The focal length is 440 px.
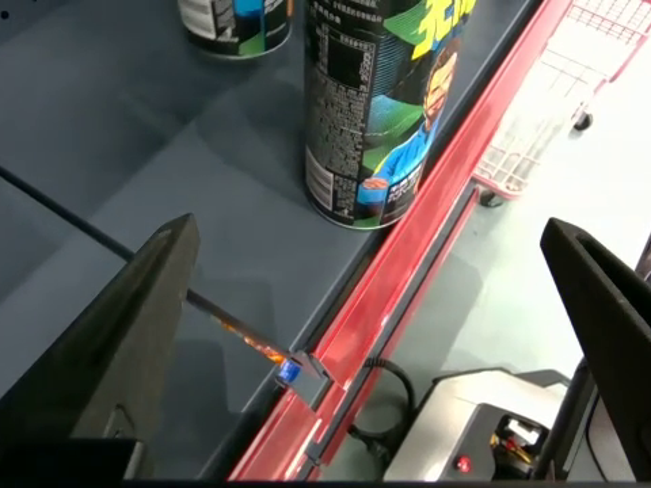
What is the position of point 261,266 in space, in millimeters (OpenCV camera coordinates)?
(-35, 13, 246)

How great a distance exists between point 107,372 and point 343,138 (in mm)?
151

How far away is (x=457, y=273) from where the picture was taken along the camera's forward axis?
4.104 feet

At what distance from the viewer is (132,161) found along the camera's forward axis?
0.278 metres

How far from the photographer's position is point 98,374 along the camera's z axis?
0.254 ft

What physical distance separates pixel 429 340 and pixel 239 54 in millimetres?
988

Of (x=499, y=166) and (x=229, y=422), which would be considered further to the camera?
(x=499, y=166)

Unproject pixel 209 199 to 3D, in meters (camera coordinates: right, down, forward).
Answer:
(-0.068, -0.026, 0.266)

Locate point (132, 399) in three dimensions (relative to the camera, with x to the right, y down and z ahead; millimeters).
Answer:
(-38, 30, 88)

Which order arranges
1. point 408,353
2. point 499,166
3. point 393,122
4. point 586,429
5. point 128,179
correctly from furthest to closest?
point 499,166
point 408,353
point 586,429
point 128,179
point 393,122

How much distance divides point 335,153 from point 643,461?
16.5 centimetres

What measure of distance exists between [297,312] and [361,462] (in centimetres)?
88.6

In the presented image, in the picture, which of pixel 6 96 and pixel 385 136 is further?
pixel 6 96

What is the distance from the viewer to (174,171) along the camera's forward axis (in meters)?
0.275

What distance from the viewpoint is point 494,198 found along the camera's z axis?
135.2 cm

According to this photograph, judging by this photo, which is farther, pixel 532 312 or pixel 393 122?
pixel 532 312

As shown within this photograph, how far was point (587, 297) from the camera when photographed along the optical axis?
0.345ft

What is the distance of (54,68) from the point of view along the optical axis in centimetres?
31.2

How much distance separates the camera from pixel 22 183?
269 millimetres

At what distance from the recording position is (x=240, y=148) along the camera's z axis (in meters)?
0.285

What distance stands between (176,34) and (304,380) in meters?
0.267

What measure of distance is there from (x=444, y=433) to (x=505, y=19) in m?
0.778

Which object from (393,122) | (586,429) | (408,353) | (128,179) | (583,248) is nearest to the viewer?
(583,248)
